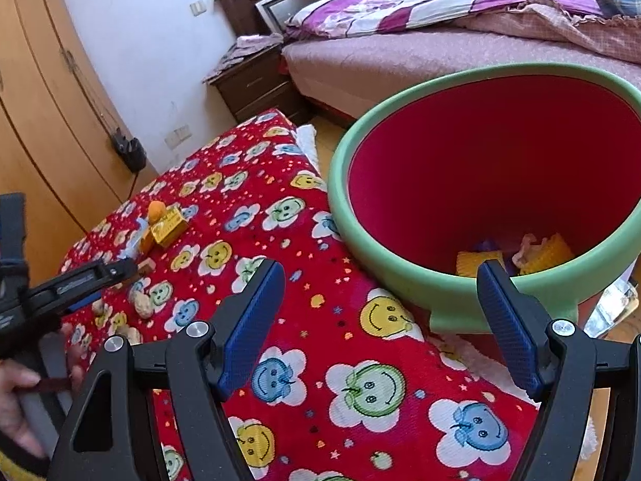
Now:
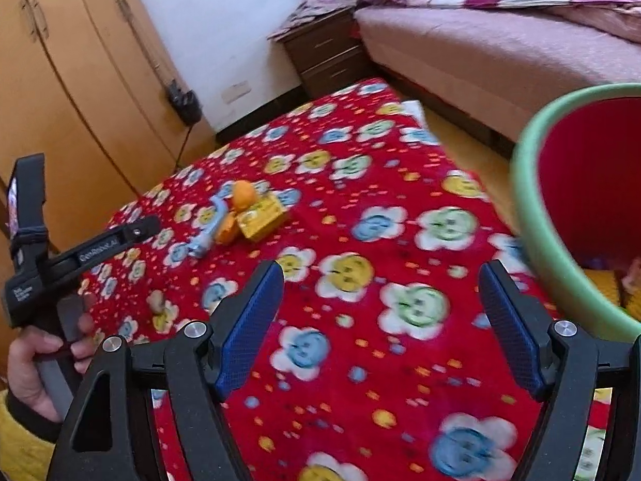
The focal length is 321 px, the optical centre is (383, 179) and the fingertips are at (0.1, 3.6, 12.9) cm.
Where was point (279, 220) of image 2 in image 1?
[180, 227]
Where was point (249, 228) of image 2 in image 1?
[159, 235]
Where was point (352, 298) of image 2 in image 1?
[217, 272]
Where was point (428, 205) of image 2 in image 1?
[275, 198]
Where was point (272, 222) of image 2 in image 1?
[175, 229]
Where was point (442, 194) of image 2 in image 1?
[286, 189]
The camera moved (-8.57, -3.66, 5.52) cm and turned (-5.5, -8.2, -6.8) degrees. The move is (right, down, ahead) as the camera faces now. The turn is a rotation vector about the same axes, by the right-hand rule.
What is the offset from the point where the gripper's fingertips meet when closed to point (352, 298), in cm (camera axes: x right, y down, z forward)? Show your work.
In image 1: (217, 272)
Lens distortion: too large to triangulate
Estimated depth ≈ 18.9 cm
Right of the camera ≈ -1.9 cm
Down from the camera ≈ 7.3 cm
Offset = (right, down, depth) - fingertips = (-1.9, 7.3, 18.9) - (0.1, 3.6, 12.9) = (-2.0, 3.7, 6.0) cm
Would the fingertips close on that exact spot? no
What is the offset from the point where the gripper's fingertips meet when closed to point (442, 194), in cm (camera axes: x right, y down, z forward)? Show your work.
In image 1: (286, 189)
Lens distortion: small
Corrected for the turn = (286, 189) rotated by (5.5, 8.2, 6.8) degrees = (335, 150)
Parallax in x = 335 - 442 = -107 px
Pixels from centre = 335 - 383 = -48 px
Depth = (focal length × move right - pixels from centre × move ahead) / parallax = (321 × (-8.57) - (-48) × 5.52) / (-107) = (-2750.97 - (-264.96)) / (-107) = -2486.01 / (-107) = 23.2 cm
Right of the camera = (x - centre x) × depth / focal length = (442 - 383) × 23.2 / 321 = 4.3 cm
Down from the camera = (y - centre y) × depth / focal length = (194 - 179) × 23.2 / 321 = 1.1 cm
Offset = (right, down, depth) - fingertips = (4.3, 1.1, 23.2) - (0.1, 3.6, 12.9) = (4.2, -2.5, 10.3) cm
Would the fingertips close on that exact spot? no
